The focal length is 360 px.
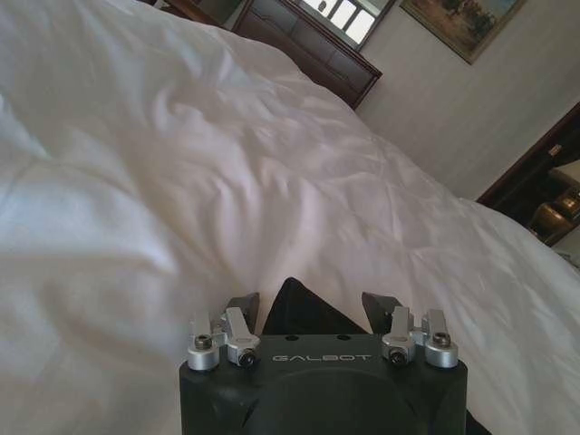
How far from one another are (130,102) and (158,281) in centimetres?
19.7

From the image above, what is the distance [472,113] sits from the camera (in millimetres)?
3172

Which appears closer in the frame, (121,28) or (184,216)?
(184,216)

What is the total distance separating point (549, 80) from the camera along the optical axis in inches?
118.06

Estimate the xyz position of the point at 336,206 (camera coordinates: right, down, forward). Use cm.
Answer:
(4.5, -1.7, 35.7)

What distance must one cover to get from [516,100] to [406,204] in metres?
3.223

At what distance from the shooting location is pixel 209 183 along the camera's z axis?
10.22 inches

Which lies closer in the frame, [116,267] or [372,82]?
[116,267]

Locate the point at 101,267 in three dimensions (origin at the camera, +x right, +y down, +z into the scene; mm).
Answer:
(-80, 19, 150)

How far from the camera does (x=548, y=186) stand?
120.60 inches

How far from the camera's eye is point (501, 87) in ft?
10.041

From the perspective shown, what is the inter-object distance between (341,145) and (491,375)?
470 mm

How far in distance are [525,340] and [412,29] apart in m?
3.142

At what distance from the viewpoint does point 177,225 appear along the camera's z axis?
0.195 m

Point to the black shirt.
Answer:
[294,313]

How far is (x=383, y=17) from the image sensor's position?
2.945 meters

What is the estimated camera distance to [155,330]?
141 millimetres

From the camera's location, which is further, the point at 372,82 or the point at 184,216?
the point at 372,82
